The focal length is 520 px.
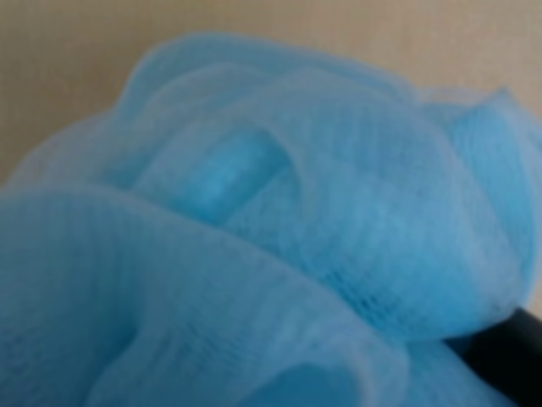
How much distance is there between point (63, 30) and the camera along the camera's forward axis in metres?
0.183

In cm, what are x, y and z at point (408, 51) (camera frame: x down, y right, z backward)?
(-5.8, 4.7, -18.7)

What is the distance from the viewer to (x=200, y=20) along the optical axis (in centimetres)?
18.5

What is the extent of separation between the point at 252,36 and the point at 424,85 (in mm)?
64

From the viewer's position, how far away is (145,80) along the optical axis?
18.5 centimetres

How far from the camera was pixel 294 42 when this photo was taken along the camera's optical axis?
0.185m

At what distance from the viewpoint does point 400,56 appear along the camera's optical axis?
186mm

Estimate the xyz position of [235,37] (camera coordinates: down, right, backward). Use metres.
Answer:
(-0.063, -0.014, -0.186)

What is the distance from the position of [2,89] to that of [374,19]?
0.434 ft

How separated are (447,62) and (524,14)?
3.4cm

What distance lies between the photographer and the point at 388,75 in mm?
186

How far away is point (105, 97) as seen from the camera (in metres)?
0.181

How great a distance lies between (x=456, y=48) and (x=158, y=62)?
106mm

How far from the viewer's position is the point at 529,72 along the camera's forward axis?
18.7 centimetres

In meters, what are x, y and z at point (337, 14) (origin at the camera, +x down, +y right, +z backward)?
(-0.071, 0.022, -0.187)

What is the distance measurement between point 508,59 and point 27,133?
0.558ft

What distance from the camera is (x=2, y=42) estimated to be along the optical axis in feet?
0.596

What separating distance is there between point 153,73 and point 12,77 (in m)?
0.048
